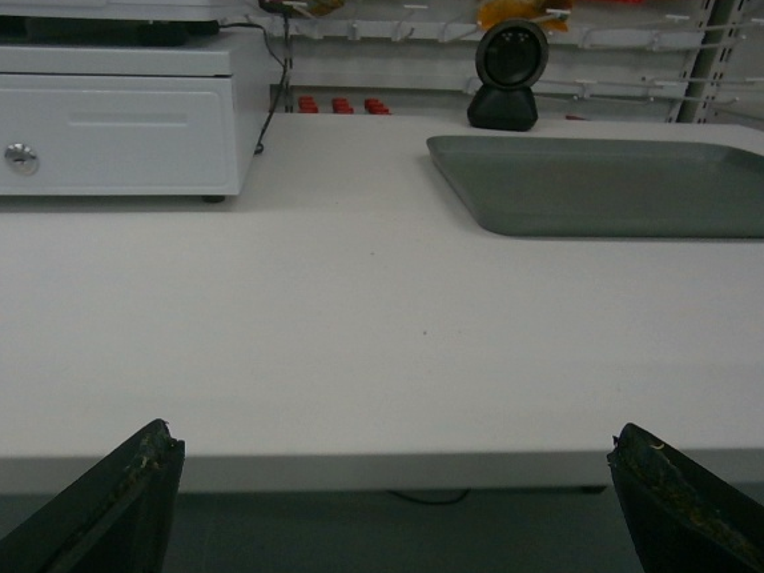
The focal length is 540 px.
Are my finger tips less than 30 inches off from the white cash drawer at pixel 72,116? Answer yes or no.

Yes.

